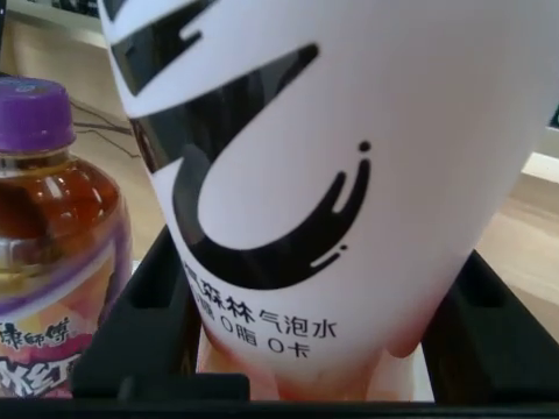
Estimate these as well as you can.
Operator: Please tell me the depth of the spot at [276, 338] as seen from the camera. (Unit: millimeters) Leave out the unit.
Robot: 73
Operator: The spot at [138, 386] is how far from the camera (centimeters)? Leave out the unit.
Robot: 6.2
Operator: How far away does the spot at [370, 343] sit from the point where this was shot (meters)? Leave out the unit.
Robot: 0.075
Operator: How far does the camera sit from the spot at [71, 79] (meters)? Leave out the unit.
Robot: 0.727
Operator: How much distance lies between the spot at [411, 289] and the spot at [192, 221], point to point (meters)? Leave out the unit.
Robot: 0.040
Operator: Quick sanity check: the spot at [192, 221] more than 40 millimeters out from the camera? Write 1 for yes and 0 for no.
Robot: 1
